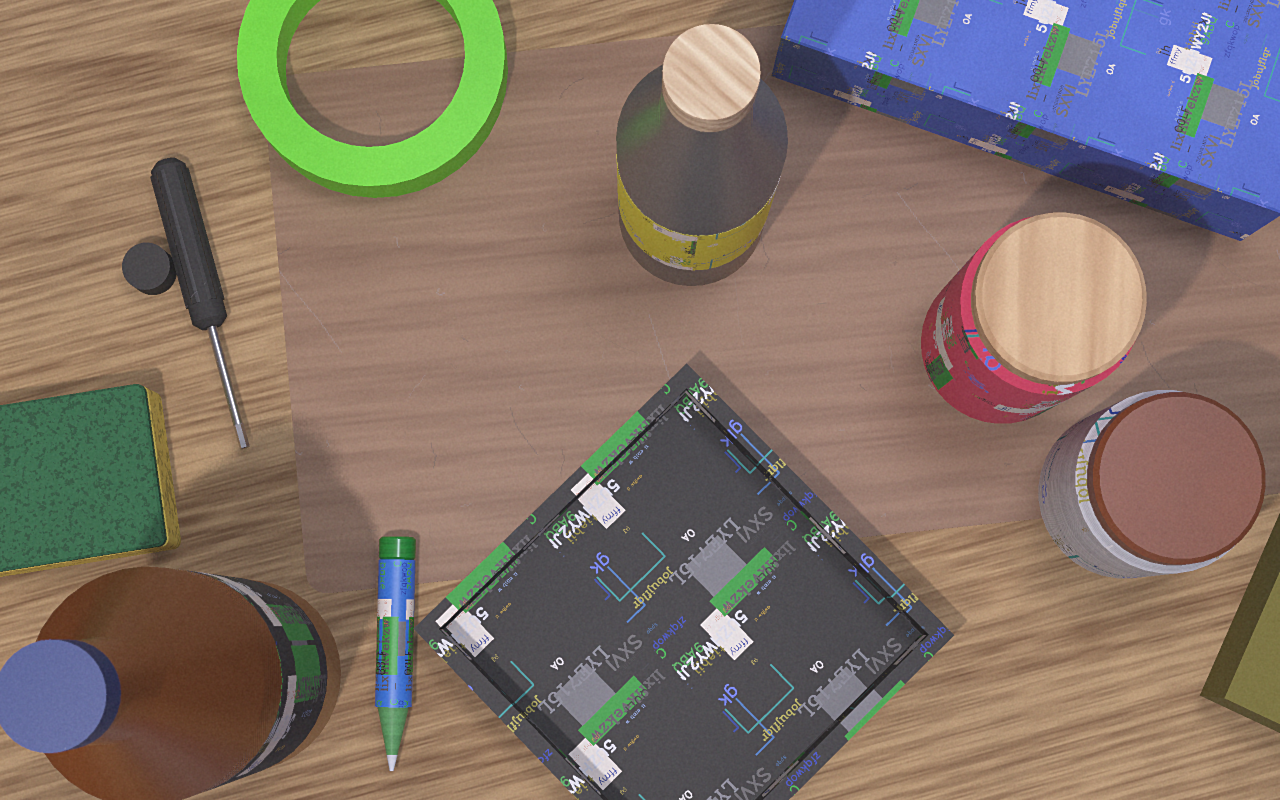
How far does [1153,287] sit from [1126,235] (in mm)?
24

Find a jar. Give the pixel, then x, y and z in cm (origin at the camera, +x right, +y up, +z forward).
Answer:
[1034,318], at (13.7, 2.8, 76.7)

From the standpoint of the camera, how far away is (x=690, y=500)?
35.11 inches

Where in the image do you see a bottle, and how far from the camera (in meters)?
[699, 158], 0.728 meters

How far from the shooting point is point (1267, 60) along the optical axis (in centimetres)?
85.3

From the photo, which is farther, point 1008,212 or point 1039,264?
point 1008,212

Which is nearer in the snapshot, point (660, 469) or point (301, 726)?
point (301, 726)

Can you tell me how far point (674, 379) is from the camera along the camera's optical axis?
87.2cm

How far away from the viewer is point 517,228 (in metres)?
0.906

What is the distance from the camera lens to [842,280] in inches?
35.61

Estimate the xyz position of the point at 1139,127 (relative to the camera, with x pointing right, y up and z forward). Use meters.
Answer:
(0.192, 0.105, 0.850)

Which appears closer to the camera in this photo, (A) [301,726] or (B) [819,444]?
(A) [301,726]

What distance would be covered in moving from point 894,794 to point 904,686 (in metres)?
0.043

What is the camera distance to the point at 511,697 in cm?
88.3

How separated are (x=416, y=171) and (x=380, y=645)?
0.622 feet

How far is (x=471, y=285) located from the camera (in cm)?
90.4

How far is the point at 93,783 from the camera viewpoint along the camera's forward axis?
686mm

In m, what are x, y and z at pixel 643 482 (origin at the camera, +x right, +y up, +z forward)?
(0.001, -0.033, 0.893)

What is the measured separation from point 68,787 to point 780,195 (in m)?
0.374
